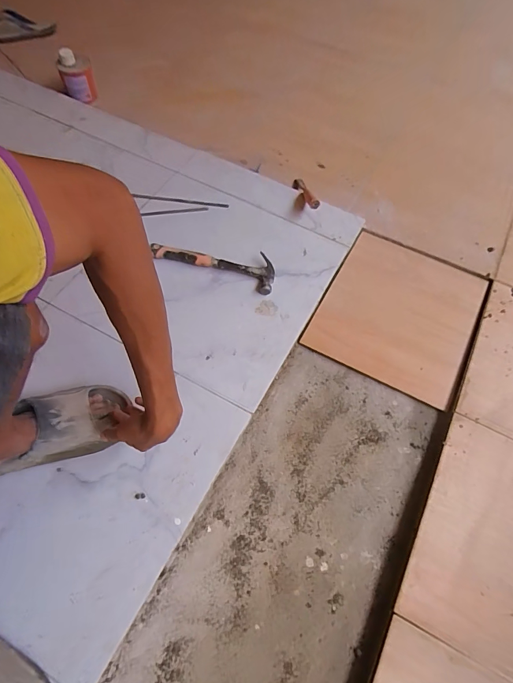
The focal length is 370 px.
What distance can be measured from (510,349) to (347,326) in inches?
14.00

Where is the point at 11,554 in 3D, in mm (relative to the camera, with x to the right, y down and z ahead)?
(-395, 345, 527)

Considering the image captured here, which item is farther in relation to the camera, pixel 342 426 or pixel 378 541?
pixel 342 426

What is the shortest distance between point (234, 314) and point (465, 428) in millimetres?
523

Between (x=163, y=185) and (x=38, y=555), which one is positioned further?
(x=163, y=185)

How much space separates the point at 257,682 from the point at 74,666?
0.916 ft

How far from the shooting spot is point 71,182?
284 mm

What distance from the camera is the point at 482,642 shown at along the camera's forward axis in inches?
21.92

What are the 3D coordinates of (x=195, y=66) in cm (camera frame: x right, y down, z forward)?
(-21.9, -90.9, 135.0)

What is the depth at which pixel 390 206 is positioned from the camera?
109.7 cm

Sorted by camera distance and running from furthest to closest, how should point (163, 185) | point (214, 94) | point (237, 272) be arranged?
point (214, 94)
point (163, 185)
point (237, 272)

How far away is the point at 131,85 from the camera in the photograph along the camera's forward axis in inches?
53.74

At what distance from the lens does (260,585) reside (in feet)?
1.950

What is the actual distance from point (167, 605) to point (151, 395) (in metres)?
0.393

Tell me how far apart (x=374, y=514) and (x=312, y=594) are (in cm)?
18.4

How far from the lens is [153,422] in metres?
0.460

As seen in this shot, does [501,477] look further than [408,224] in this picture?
No

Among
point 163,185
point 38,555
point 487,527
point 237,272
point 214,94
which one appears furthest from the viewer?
point 214,94

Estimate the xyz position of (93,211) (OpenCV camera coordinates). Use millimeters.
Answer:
(-132, -100, 298)

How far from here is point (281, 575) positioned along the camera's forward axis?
1.990 feet

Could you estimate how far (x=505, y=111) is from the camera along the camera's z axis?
138.3 cm

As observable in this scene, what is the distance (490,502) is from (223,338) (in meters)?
0.588

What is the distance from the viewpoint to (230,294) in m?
0.843
